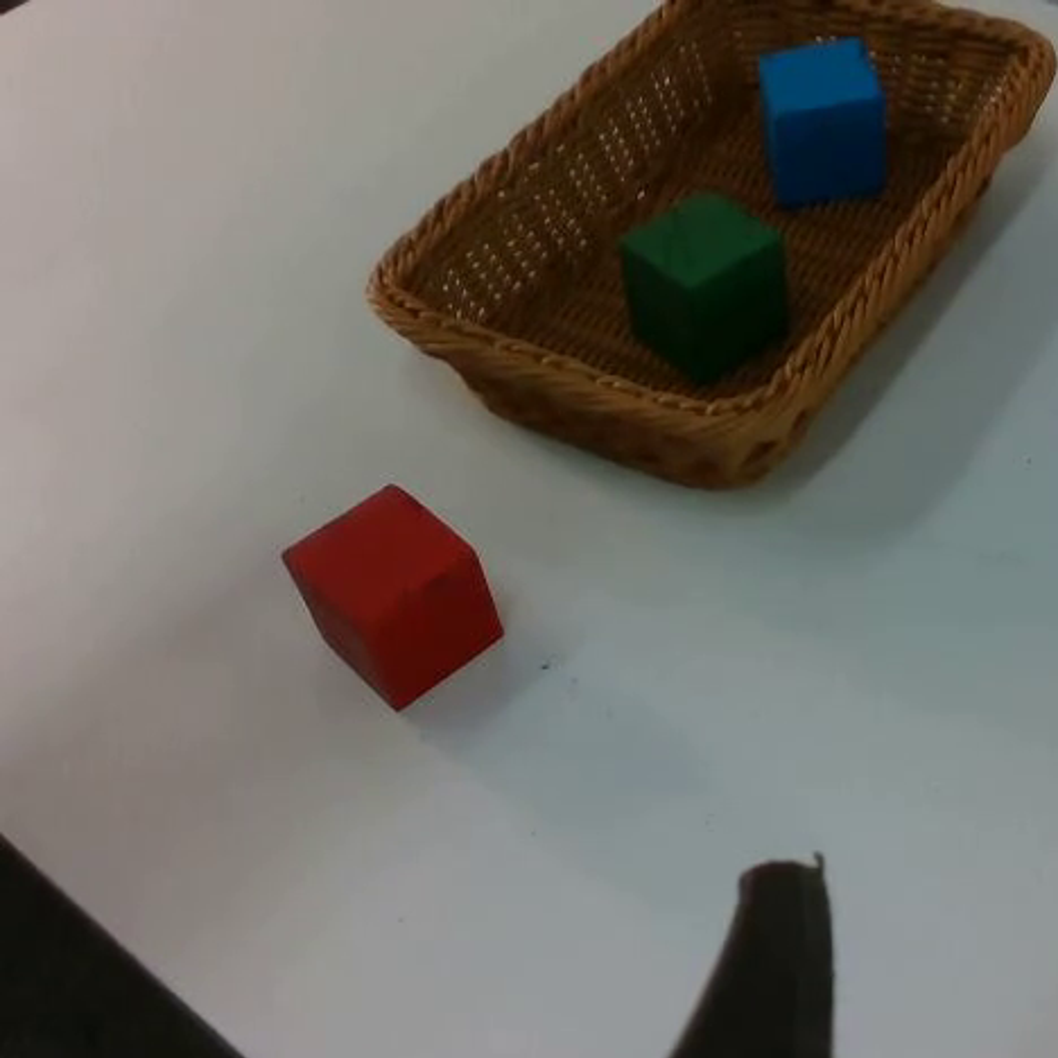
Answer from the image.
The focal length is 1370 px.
<question>Estimate the blue cube seen at (821, 91)'s real width, not how big it looks in the image. [mm]</question>
<answer>53</answer>
<question>Can you tell how far the basket is from the camera in mm?</question>
<answer>602</answer>
